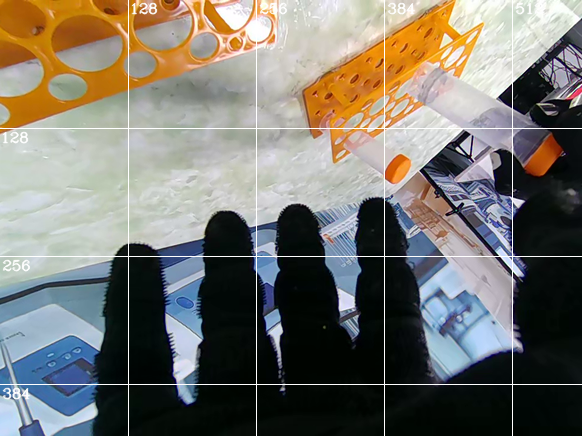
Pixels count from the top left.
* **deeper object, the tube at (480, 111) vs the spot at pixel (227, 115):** the spot at pixel (227, 115)
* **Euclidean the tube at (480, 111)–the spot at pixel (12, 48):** 0.291 m
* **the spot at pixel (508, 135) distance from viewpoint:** 0.221 m
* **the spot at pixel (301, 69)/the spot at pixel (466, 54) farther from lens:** the spot at pixel (466, 54)
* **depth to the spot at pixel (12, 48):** 0.186 m
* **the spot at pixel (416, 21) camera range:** 0.365 m
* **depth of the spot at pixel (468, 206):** 1.700 m
